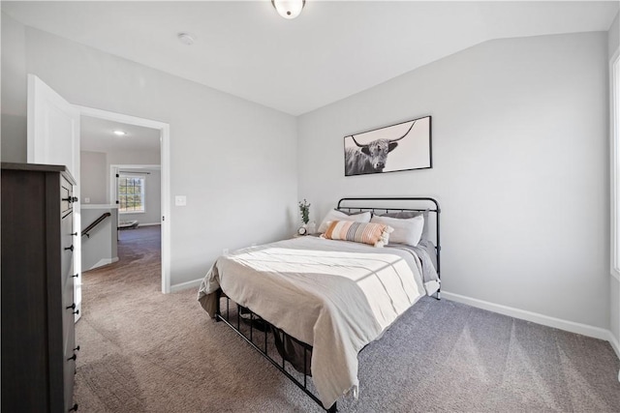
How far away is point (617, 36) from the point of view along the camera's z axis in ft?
5.85

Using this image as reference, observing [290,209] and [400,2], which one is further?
[290,209]

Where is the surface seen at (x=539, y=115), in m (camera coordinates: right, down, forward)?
(2.15, -0.85, 2.21)

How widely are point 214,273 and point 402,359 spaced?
1.72 meters

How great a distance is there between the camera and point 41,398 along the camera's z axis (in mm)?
885

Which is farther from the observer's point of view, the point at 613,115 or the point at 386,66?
the point at 386,66

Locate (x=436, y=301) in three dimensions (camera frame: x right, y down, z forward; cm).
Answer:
(147, 110, 273)

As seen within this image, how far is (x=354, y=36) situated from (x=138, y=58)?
97.0 inches

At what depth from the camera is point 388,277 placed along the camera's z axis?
1.80 metres

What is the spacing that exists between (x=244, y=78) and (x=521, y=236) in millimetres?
3684

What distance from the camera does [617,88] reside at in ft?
5.97

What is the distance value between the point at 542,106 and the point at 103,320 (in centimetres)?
471

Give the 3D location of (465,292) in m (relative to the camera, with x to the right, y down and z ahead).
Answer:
(1.76, 0.98, 2.67)

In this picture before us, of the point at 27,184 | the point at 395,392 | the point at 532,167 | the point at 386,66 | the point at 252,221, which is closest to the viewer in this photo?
the point at 27,184

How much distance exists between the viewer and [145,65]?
2.87m

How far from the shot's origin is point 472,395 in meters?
1.44

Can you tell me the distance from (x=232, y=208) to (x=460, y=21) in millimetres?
3491

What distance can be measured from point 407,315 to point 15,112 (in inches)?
163

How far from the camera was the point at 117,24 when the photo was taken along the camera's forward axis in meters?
2.19

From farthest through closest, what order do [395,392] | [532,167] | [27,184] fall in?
[532,167] > [395,392] > [27,184]

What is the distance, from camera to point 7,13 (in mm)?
2027

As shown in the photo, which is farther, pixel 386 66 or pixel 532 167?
pixel 386 66

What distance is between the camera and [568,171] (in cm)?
209
